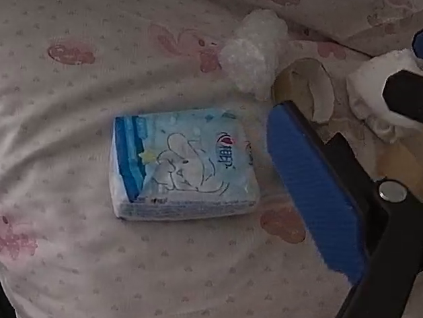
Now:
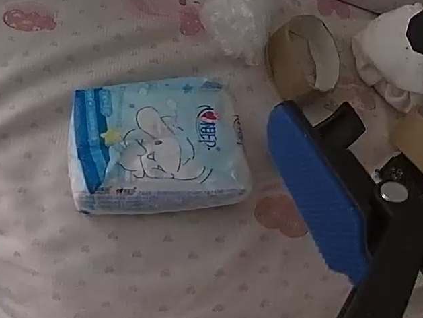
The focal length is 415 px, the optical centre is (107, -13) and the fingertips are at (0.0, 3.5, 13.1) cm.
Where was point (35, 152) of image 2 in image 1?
[77, 169]
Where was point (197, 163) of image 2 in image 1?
[217, 178]
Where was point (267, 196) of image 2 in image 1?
[270, 209]
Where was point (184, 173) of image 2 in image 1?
[206, 187]
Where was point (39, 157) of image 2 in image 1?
[81, 173]
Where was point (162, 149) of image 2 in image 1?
[189, 167]
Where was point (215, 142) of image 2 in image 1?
[231, 162]
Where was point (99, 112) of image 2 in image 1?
[137, 136]
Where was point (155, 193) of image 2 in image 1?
[182, 203]
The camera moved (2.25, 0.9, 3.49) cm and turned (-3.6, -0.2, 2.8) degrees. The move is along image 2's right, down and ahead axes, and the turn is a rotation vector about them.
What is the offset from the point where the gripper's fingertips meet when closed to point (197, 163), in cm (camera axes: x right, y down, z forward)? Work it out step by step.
In image 1: (217, 178)
Lens distortion: too large to triangulate
Estimated depth: about 15.4 cm
Right of the camera: about 3.6 cm
Down from the camera: about 7.1 cm
From the fingertips = (right, down, depth) - fingertips = (3.6, 7.1, 15.4) - (0.0, 3.5, 13.1) = (3.6, 3.6, 2.3) cm
If I closed now, would that point be between the fingertips? no
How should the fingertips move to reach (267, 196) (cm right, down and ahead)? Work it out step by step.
In image 1: (270, 209)
Lens distortion: too large to triangulate
Estimated depth: about 16.2 cm
Right of the camera: about 7.3 cm
Down from the camera: about 9.5 cm
From the fingertips = (right, down, depth) - fingertips = (7.3, 9.5, 16.2) - (0.0, 3.5, 13.1) = (7.3, 6.0, 3.1) cm
If I closed now, would that point be between the fingertips? no
